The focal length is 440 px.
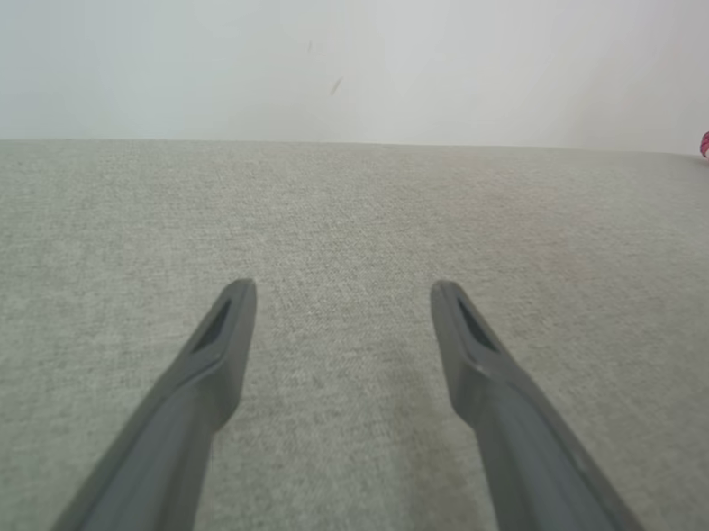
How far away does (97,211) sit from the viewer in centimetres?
15.7

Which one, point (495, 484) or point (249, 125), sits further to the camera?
point (249, 125)

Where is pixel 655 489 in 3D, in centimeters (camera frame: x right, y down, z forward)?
(6.9, 5.1, 10.3)

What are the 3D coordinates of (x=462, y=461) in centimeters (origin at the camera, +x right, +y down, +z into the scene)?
(2.4, 4.3, 9.9)

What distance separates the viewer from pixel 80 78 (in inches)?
14.17

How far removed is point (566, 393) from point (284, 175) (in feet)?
0.504

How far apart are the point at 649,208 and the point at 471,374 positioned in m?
0.229

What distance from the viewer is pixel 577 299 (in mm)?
160

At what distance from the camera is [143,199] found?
0.170m

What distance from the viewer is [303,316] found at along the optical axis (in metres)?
0.127

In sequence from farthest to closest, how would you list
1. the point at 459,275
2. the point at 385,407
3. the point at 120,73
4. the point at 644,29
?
the point at 644,29
the point at 120,73
the point at 459,275
the point at 385,407

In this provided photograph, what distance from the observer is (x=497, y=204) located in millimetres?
221

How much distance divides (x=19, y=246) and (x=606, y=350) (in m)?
0.189

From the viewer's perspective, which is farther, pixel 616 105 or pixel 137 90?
pixel 616 105

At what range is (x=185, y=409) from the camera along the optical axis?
6.9 cm

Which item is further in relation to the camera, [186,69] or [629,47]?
[629,47]

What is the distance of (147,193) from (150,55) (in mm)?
272

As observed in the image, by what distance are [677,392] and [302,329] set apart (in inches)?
4.30

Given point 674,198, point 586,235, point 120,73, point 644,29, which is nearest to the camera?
point 586,235

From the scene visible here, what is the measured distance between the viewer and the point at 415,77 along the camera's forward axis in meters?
0.486

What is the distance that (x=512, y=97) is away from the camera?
21.79 inches

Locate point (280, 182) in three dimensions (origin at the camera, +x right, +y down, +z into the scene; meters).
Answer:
(-0.035, -0.040, 0.205)

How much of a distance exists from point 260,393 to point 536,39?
0.566 metres
